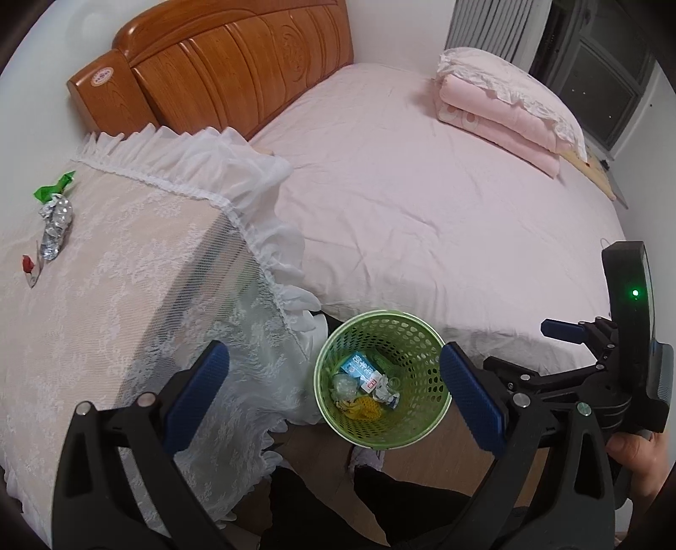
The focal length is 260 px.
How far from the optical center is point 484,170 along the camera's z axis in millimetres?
760

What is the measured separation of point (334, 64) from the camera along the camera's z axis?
1.040 m

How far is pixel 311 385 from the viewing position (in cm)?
53.6

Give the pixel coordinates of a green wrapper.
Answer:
[47, 191]

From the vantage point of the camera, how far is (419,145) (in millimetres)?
790

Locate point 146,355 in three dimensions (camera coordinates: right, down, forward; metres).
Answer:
(-0.159, 0.068, 0.172)

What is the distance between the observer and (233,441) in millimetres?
435

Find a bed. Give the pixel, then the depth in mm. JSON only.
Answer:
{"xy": [422, 202], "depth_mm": 660}

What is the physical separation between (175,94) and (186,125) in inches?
3.56

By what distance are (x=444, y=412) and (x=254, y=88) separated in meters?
0.998

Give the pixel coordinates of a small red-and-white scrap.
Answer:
(29, 268)

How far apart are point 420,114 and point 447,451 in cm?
139.2

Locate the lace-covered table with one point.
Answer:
(126, 270)

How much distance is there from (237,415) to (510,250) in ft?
2.564

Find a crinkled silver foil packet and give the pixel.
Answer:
(56, 224)

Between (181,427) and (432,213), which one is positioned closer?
(181,427)

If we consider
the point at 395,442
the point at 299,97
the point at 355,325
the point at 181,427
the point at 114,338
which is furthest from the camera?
the point at 299,97

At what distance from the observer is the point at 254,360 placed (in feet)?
1.133

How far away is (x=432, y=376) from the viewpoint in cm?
49.7

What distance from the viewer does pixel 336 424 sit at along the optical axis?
391 mm

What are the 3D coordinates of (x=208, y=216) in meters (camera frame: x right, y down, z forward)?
(-0.118, -0.055, 0.221)
